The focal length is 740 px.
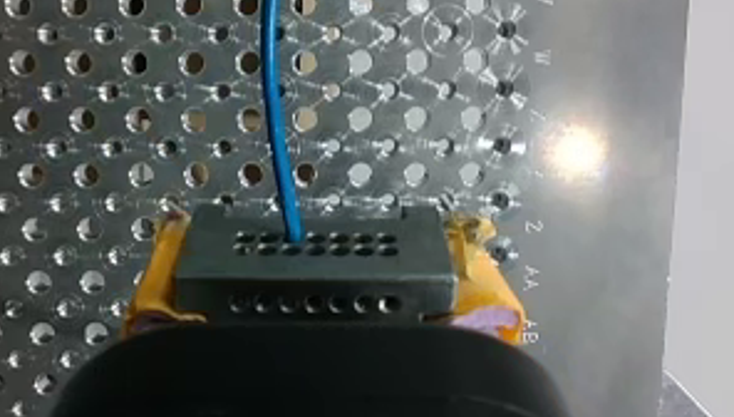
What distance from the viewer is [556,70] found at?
0.911 ft

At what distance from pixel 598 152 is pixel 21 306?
229 mm

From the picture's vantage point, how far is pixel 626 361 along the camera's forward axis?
0.299m

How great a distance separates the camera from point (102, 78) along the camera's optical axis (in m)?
0.267

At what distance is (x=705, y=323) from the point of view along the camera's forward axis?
30.6cm

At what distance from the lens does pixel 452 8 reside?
10.65 inches

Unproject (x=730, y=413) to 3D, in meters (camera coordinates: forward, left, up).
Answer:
(0.314, -0.147, -0.083)

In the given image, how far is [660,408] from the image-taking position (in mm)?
304

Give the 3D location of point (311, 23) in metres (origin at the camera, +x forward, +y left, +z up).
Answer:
(0.270, 0.020, 0.067)

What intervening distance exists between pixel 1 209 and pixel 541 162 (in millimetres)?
204

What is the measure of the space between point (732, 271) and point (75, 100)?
259 millimetres

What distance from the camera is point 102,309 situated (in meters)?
0.289

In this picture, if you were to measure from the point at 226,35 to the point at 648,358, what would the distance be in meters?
0.203

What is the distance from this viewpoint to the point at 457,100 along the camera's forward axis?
27.8 cm

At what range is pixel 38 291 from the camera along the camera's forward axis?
0.285 m

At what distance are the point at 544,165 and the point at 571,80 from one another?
32 millimetres

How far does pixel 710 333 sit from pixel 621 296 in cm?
4.4

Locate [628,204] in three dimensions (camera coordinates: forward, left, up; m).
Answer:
(0.288, -0.098, 0.001)
